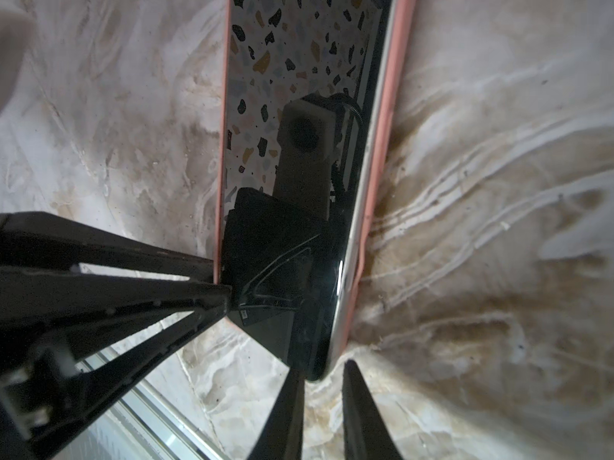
I want to know how far the point at (585,289) is from the camera. Use m.

0.069 m

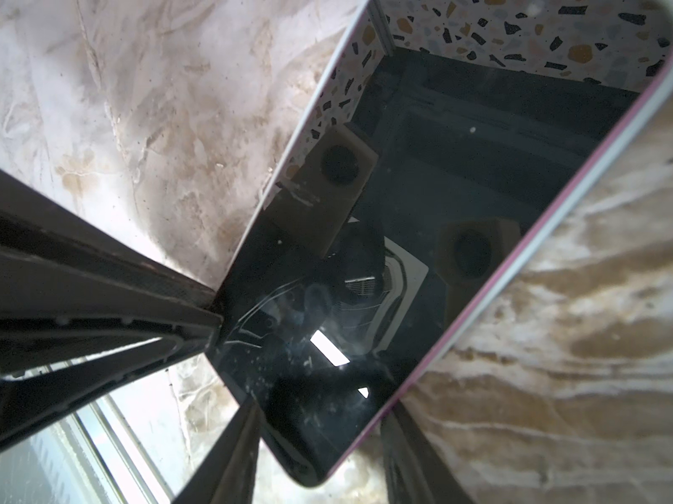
I want to know how far the point at (294,166) is from the camera. Use m.

0.104 m

